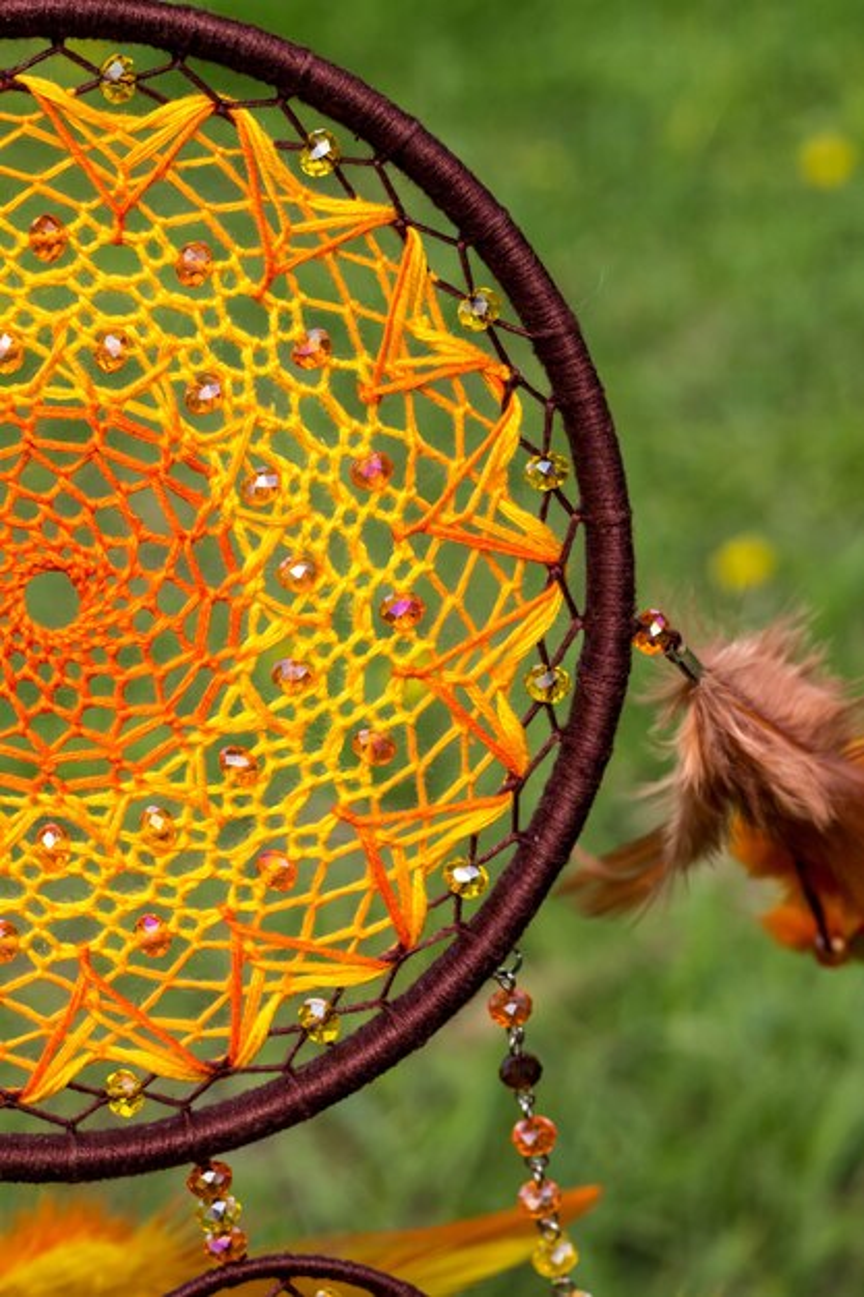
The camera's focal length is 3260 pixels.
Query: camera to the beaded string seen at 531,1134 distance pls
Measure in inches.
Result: ~19.5 inches.
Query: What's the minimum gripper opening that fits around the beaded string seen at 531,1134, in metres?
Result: ~0.006 metres.
